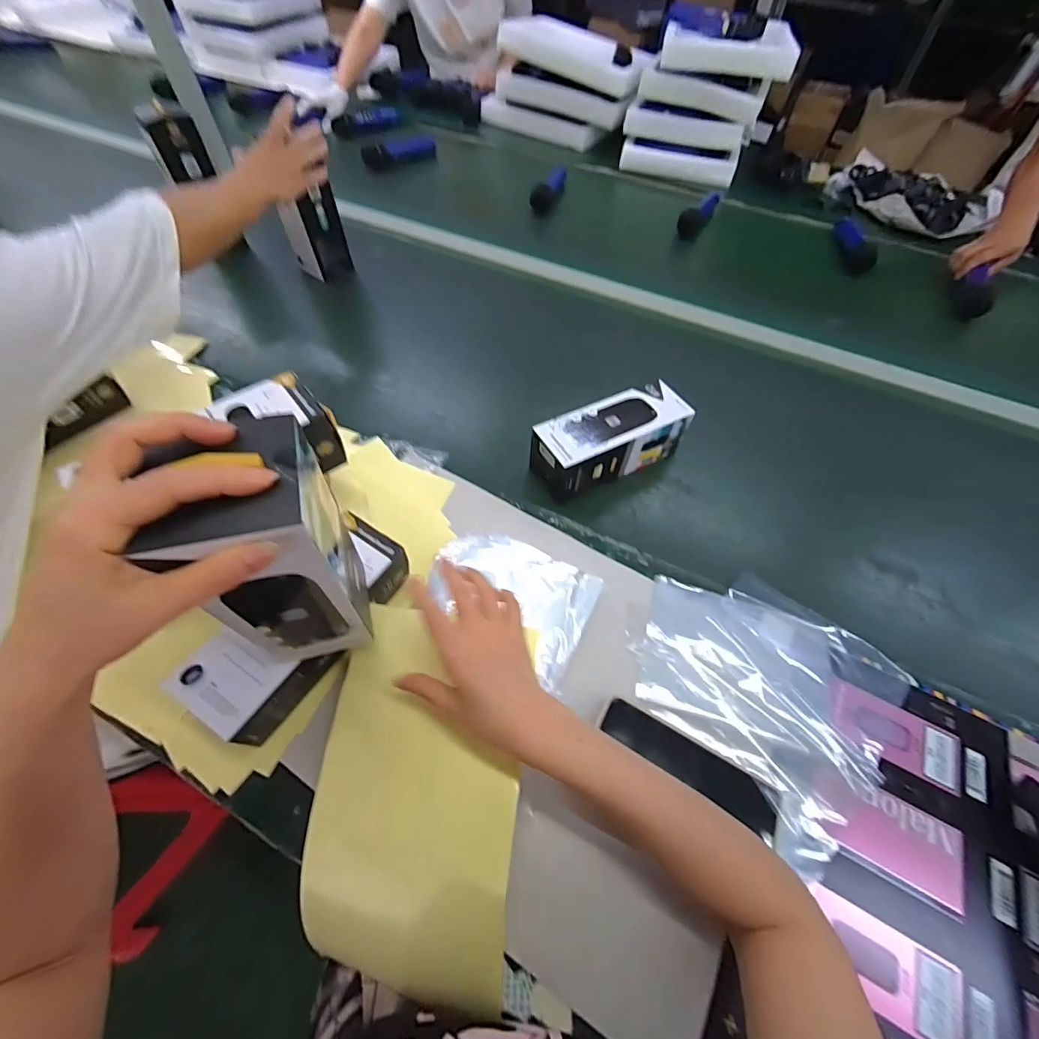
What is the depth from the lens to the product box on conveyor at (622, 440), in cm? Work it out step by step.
Edges: (530, 470), (692, 406)
Actual span across the line of sight ≈ 22.7 cm
Span in pixels = √((692 − 530)² + (470 − 406)²) = 174 px
Focal length ≈ 440 px
Depth = focal length × actual span ÷ span in pixels = 440 × 22.7 ÷ 174 = 57.4 cm
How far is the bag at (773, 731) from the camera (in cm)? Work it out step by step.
Edges: (635, 644), (875, 790)
Actual span across the line of sight ≈ 27.7 cm
Span in pixels = √((875 − 635)² + (790 − 644)²) = 281 px
Depth = focal length × actual span ÷ span in pixels = 440 × 27.7 ÷ 281 = 43.4 cm
